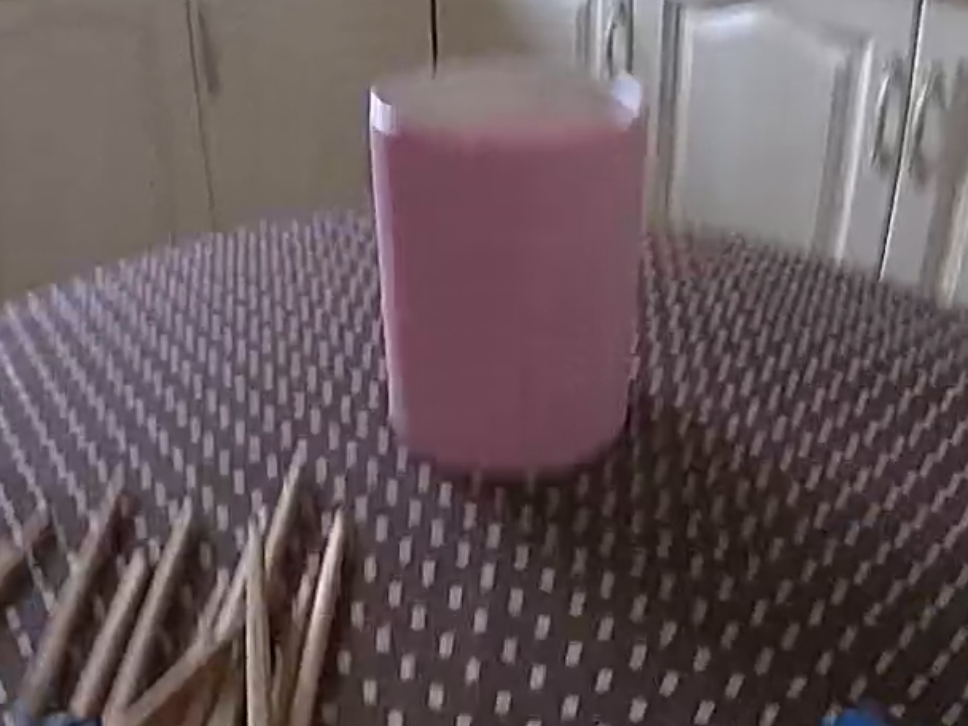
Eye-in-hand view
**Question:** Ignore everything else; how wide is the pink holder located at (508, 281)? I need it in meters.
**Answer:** 0.078 meters

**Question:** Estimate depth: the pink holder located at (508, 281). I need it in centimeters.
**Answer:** 27.2 centimeters

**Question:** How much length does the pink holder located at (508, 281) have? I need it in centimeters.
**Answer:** 13.2 centimeters

